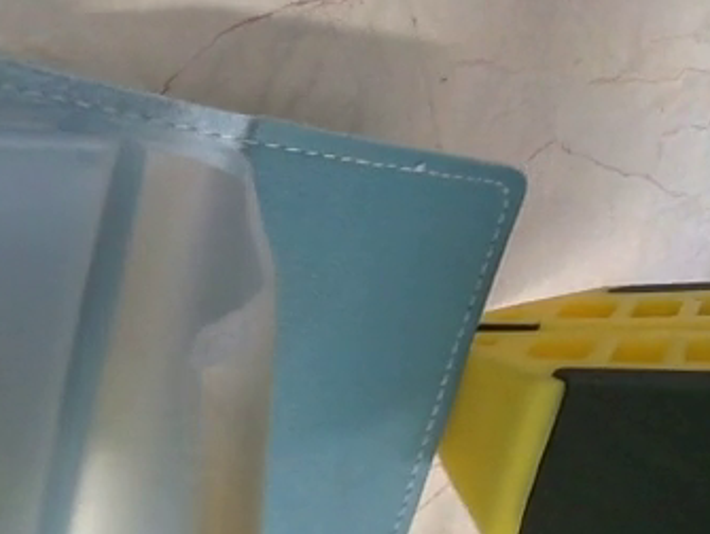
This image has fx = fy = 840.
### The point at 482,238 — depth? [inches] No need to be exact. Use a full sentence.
The camera is separated from the point at 482,238 by 5 inches.

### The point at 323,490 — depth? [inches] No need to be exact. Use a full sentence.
The camera is separated from the point at 323,490 by 6 inches.

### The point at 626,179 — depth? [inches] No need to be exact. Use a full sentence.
The camera is separated from the point at 626,179 by 9 inches.

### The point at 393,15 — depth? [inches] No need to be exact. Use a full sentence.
The camera is separated from the point at 393,15 by 6 inches.

